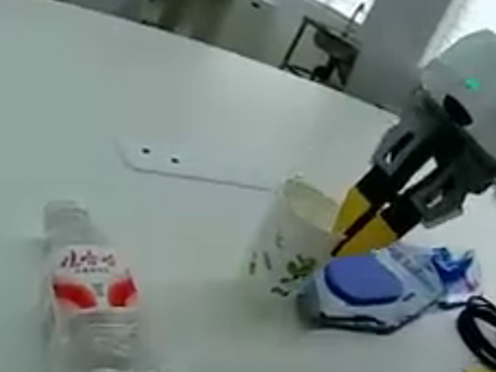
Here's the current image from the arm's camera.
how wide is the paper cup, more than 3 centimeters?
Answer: yes
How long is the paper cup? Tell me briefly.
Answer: It's 9.0 centimeters long.
